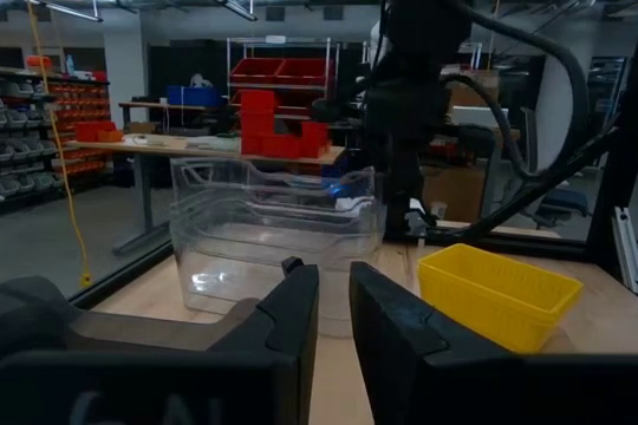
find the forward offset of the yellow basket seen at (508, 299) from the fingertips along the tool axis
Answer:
0.244 m.
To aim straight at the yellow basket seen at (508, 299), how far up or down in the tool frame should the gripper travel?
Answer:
Down by 0.160 m.
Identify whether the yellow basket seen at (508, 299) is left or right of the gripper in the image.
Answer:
Right.
